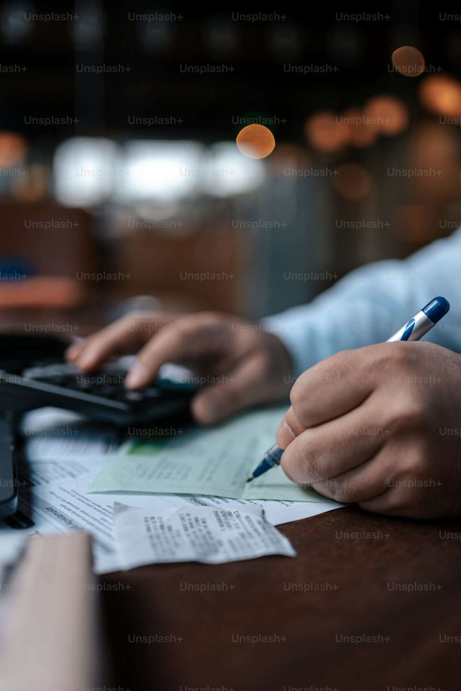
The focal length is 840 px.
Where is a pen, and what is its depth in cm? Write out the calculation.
Pixel: (401, 334)
Edges: (246, 481), (447, 300)
Span in the image = sqrt((447 - 246)^2 + (481 - 300)^2) = 270 px
True span ≈ 14.6 cm
Depth = focal length * true span / span in the image = 840 * 14.6 / 270 = 45.4 cm
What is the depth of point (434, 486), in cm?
41.3
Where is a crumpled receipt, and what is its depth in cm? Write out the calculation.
Pixel: (195, 534)
Edges: (115, 534), (289, 541)
Span in the image = sqrt((289 - 115)^2 + (541 - 534)^2) = 174 px
True span ≈ 8.1 cm
Depth = focal length * true span / span in the image = 840 * 8.1 / 174 = 39.1 cm
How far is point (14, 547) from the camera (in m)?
0.343
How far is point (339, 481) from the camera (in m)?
0.433
